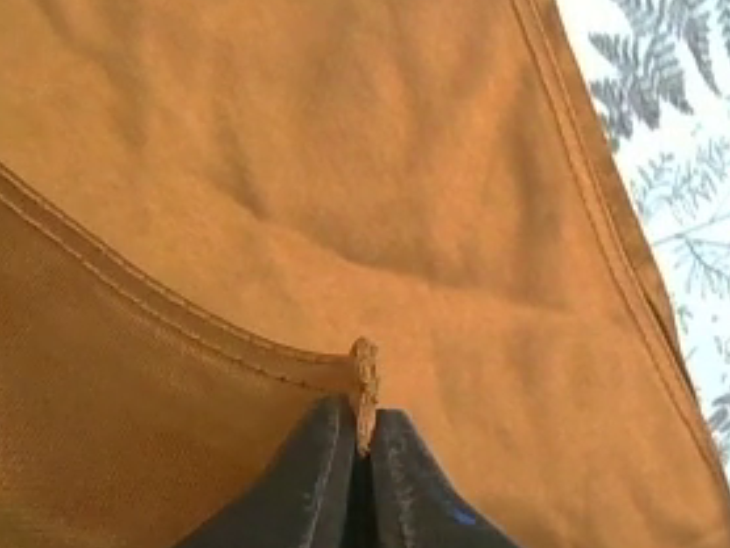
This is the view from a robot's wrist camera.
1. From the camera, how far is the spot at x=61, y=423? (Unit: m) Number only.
0.169
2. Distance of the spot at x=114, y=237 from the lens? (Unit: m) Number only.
0.187
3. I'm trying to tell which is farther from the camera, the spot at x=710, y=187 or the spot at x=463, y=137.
spot at x=710, y=187
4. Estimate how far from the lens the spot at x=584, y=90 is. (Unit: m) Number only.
0.256
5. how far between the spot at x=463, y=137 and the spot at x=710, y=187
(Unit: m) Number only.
0.099
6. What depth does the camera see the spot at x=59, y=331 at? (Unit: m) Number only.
0.170
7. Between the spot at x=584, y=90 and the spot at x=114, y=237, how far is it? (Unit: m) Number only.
0.127
